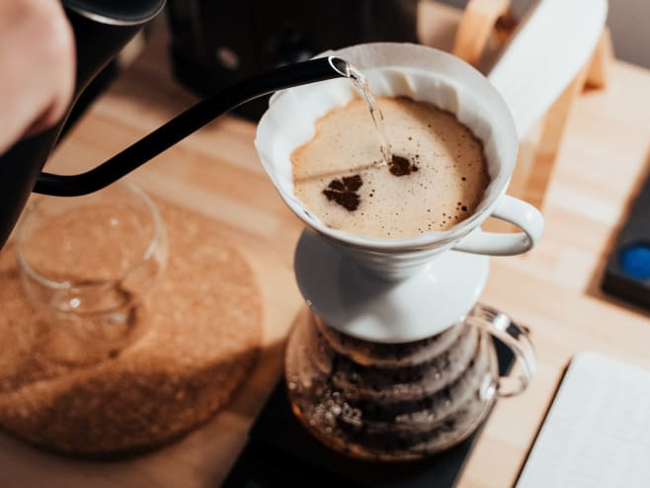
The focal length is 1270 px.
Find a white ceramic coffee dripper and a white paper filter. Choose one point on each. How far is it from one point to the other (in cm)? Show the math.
White ceramic coffee dripper: at (422, 260), depth ≈ 56.8 cm
White paper filter: at (391, 80), depth ≈ 59.0 cm
Gap across the image ≈ 8.4 cm
Depth gap = 59.0 - 56.8 = 2.2 cm
Straight-line distance = sqrt(gap across the image^2 + depth gap^2) = sqrt(8.4^2 + 2.2^2) = 8.7 cm
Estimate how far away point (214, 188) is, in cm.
85.1
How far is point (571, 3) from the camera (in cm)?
70.6
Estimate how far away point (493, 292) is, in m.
0.792
